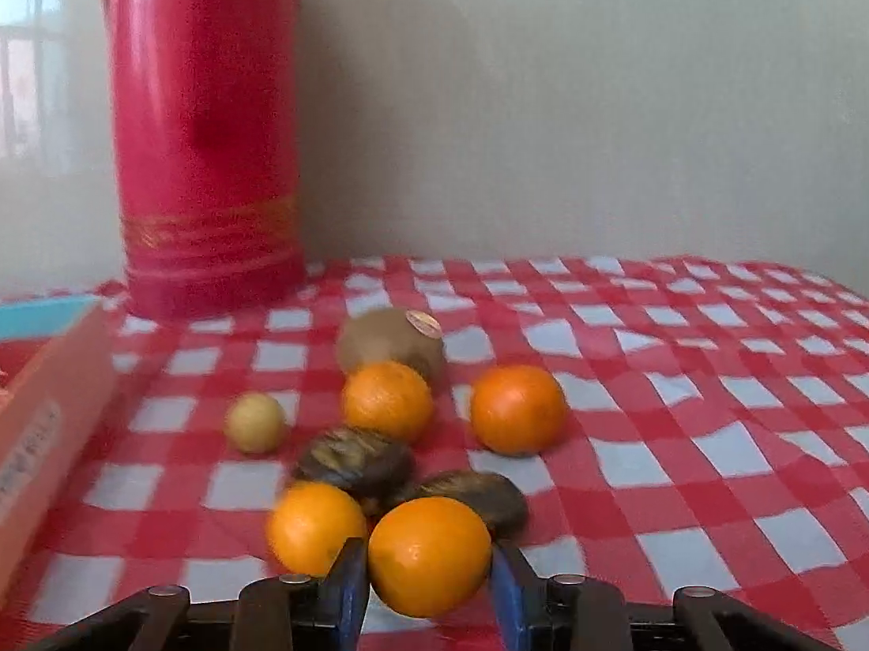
Depth to the tall red thermos, please. Answer: 30.6cm
How broad is the small yellowish fruit? Answer: 2.8cm
How much distance separates the camera from the small yellowish fruit? Answer: 24.2cm
